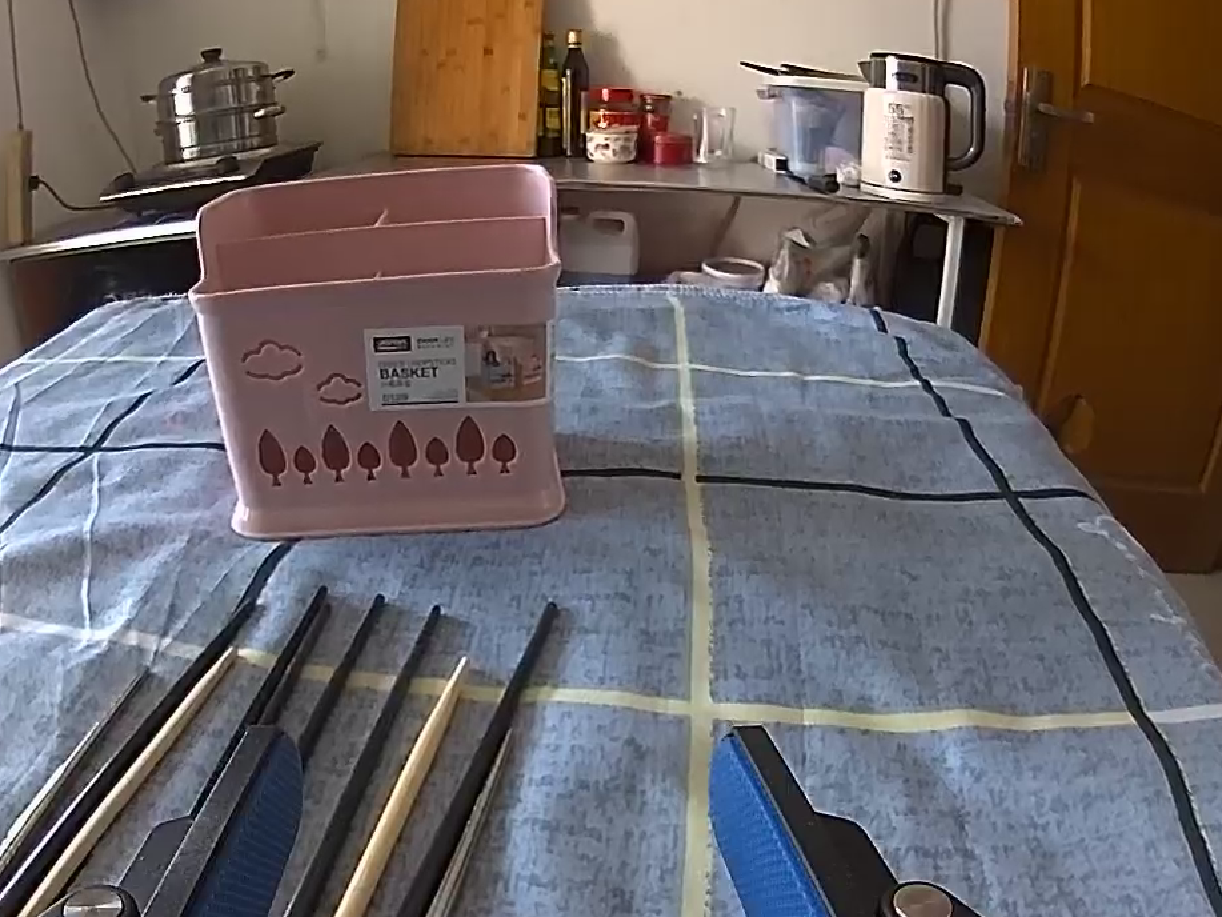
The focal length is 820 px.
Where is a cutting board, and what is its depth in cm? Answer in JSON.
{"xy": [464, 12], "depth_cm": 138.0}
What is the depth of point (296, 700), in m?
0.26
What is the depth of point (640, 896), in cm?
18.9
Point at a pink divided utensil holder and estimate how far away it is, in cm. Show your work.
Location: (375, 319)
Opposite edges: (207, 359), (550, 344)
Size in the image = sqrt((550 - 207)^2 + (359 - 344)^2) = 343 px
True size: about 13.5 cm
Depth = focal length * true size / size in the image = 820 * 13.5 / 343 = 32.3 cm
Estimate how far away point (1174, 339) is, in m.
1.15
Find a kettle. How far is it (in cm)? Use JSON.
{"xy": [908, 91], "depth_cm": 99.5}
